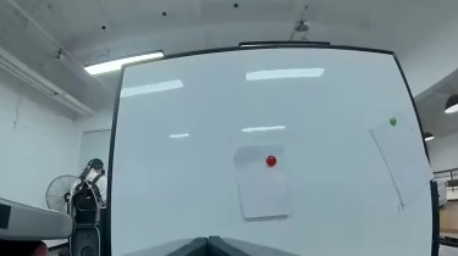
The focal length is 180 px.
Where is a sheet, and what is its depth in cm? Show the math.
Location: (263, 184)
Endpoints: (256, 146), (267, 219)
Size in the image = √((267 − 256)² + (219 − 146)²) = 74 px
Actual size ≈ 20.9 cm
Depth = focal length × actual size ÷ size in the image = 180 × 20.9 ÷ 74 = 50.8 cm
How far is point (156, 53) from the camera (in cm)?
209.6
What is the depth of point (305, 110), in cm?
53.9
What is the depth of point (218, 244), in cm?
9.8
